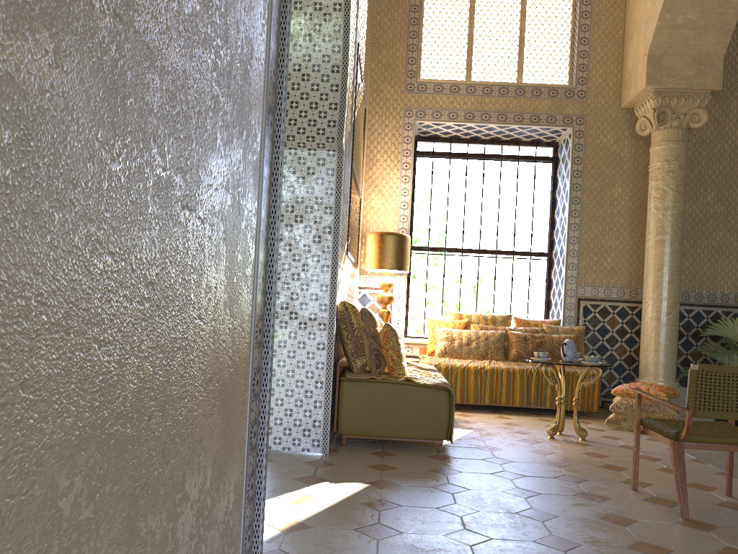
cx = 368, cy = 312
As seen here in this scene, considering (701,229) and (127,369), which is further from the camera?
(701,229)

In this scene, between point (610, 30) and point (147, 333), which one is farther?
point (610, 30)

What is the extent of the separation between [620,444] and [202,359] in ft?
23.3

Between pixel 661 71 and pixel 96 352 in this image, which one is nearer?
pixel 96 352

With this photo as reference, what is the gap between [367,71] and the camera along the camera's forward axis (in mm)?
10636

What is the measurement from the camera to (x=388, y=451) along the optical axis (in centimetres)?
682

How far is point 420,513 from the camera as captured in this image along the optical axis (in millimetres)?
4741

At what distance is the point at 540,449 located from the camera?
7.37 meters

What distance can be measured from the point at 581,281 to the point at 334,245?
21.0 feet

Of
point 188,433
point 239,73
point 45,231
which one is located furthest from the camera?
point 239,73

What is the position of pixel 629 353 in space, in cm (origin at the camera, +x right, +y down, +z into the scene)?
(463, 72, 1135)

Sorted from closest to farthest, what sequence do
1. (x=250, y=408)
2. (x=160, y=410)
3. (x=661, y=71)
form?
(x=160, y=410) < (x=250, y=408) < (x=661, y=71)

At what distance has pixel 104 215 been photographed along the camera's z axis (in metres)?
1.31

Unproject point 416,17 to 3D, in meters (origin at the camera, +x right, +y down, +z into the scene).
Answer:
(0.85, -5.31, 11.50)

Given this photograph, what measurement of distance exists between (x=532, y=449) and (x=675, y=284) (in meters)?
4.81

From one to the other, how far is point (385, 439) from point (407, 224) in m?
5.44

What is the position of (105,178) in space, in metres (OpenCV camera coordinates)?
(-0.54, -0.27, 1.30)

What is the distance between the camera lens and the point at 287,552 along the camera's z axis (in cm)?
385

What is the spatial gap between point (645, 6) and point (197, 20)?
10808 mm

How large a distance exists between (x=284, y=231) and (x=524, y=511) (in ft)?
11.6

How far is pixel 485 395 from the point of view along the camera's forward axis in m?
10.1

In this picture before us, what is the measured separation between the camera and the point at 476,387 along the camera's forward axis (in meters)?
10.1

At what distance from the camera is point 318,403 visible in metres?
6.52
